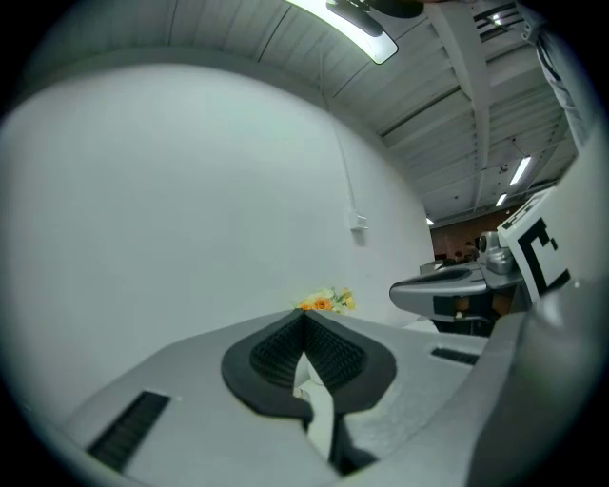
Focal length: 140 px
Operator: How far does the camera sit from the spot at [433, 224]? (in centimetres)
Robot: 493.0 cm
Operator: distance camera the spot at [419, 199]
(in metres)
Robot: 1.844 m
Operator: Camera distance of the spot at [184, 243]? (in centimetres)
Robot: 29.6 cm
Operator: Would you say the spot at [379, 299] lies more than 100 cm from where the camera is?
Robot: No
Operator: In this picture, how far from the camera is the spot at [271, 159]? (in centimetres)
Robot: 48.1 cm
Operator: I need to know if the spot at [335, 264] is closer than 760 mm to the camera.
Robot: Yes
